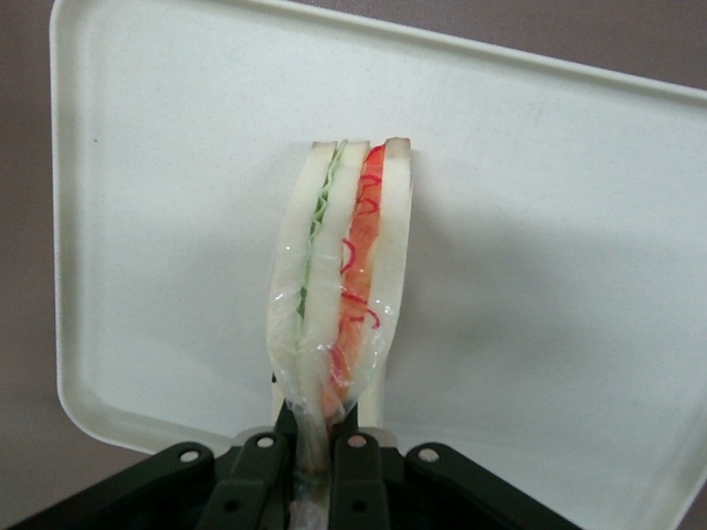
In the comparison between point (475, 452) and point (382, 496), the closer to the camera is point (382, 496).
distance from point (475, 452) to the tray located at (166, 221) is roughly 223 mm
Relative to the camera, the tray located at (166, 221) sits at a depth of 235 mm.
